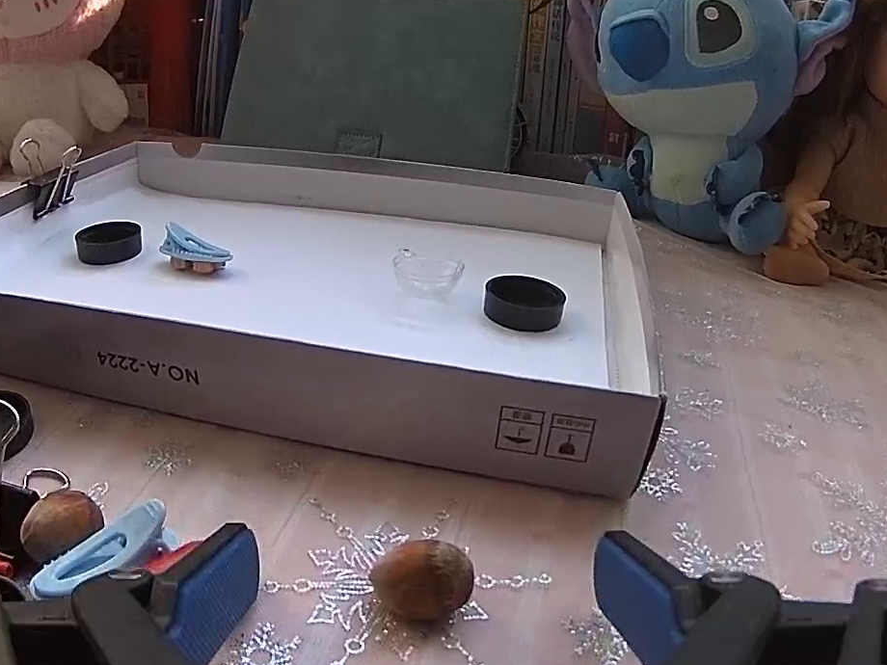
**If the lens is focused on the glossy brown oval nut at (422, 578), should I tell the photographer to turn the focus farther or nearer to sharpen the blue plush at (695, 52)?**
farther

**Suppose the wrist-camera picture is spun 180 degrees. Of the doll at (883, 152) or the blue plush, which ends up closer to the image's bottom?**
the blue plush

**Would the blue plush take up more of the picture if it were relocated to the glossy brown oval nut at (422, 578)'s position?**
yes

**A tool is carried from the blue plush straight over to the doll. Does it head right or left in the picture?**
right

**Pushing the doll over toward the blue plush: left or right, camera view?**
left

